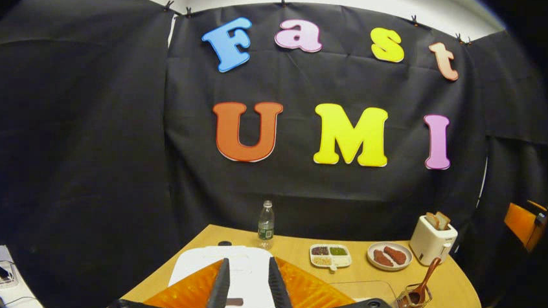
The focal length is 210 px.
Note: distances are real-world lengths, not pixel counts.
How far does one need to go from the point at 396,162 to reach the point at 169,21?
1370mm

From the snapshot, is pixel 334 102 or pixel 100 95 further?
pixel 334 102

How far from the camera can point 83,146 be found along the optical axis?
508 mm

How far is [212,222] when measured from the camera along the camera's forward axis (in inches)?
36.32

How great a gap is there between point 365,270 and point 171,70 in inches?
48.87

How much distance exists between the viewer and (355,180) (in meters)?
0.833

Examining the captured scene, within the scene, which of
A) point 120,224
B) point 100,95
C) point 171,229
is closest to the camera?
point 100,95

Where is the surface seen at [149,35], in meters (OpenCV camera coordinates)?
(-0.564, -0.660, 0.700)

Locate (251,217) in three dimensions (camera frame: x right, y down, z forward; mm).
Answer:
(-97, 323, 879)

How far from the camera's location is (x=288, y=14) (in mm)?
790

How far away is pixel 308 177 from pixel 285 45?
673 mm

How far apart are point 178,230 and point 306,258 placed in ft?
2.250

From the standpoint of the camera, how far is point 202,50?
858 mm

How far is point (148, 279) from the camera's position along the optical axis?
1.315 feet

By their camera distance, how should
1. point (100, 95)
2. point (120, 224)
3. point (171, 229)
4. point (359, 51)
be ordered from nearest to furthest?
point (100, 95) < point (120, 224) < point (359, 51) < point (171, 229)

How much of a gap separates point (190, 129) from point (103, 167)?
43.3 cm

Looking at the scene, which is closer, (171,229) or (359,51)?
(359,51)

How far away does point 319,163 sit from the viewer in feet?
2.785

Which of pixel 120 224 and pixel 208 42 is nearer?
pixel 120 224

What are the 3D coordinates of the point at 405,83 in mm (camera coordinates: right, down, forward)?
(604, -372, 759)

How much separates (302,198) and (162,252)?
75.8 cm

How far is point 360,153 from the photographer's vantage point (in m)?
0.831

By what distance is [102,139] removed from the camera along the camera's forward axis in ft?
1.914
